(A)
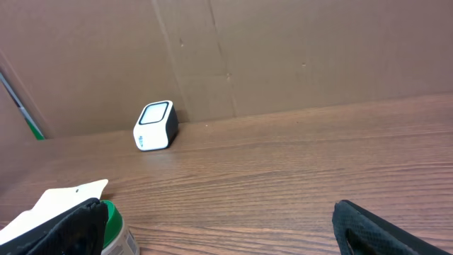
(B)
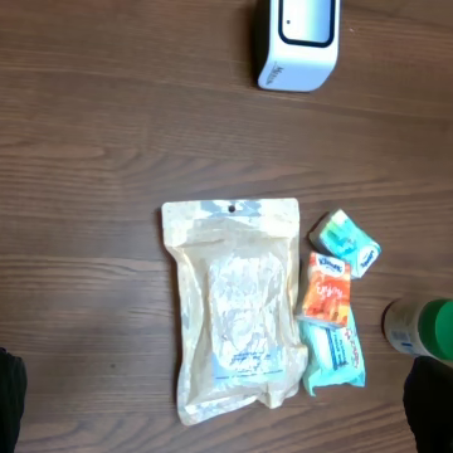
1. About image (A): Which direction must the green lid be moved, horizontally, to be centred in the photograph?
Right.
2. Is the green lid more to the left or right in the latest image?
Right.
